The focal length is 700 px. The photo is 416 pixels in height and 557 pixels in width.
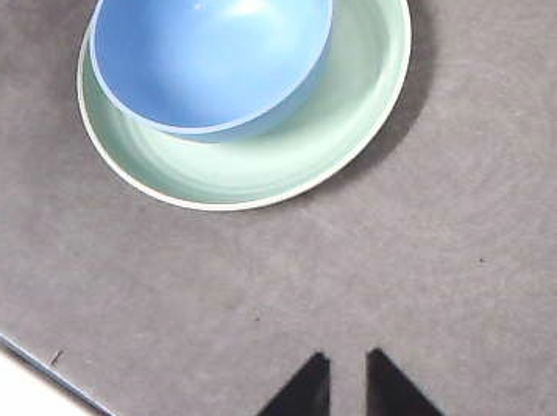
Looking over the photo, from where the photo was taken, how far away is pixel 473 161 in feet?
1.249

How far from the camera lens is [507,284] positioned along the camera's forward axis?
0.355 meters

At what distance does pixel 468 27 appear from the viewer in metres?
0.408

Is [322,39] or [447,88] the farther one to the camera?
[447,88]

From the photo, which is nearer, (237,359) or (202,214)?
(237,359)

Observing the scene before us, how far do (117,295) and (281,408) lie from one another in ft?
1.065

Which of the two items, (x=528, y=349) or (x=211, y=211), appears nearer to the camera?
(x=528, y=349)

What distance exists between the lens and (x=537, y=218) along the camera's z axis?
36.2 cm

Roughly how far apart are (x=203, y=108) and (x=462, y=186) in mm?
157

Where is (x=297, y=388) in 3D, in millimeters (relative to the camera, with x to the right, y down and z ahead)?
(3, 27, 106)

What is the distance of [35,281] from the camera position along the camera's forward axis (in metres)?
0.426

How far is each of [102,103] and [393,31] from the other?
7.33 inches

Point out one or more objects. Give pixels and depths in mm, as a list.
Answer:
- bowl (211, 22): 436 mm

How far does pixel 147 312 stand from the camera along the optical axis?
40.2 cm

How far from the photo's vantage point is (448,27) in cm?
41.2

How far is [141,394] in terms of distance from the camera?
387 millimetres

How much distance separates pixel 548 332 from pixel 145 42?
0.277m

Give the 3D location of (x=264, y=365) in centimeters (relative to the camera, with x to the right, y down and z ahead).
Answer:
(-0.7, 8.4, 37.5)
